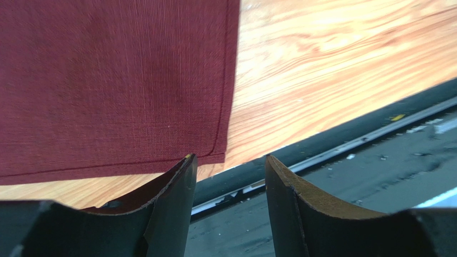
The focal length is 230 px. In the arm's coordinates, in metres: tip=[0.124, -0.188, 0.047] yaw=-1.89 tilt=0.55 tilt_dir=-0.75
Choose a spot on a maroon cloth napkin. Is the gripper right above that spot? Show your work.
Maroon cloth napkin: pixel (118, 66)
Spot straight below the gripper: (217, 134)
Gap right in the picture ≈ -0.067 m
Gap up in the picture ≈ 0.056 m
Picture right, in the arm's axes = (cos(yaw), sin(yaw)) = (cos(-1.89), sin(-1.89)) = (-0.314, -0.949)
Picture up, in the arm's axes = (-sin(yaw), cos(yaw)) = (0.949, -0.314)
Move = gap right × picture right + gap up × picture up = -0.067 × (-0.314, -0.949) + 0.056 × (0.949, -0.314) = (0.074, 0.046) m
Goal = tip + move = (0.124, -0.188) + (0.074, 0.046) = (0.198, -0.142) m
Distance to move = √(0.074² + 0.046²) = 0.087 m
Lined up (within 0.02 m)? 0.087 ≥ 0.02, so no
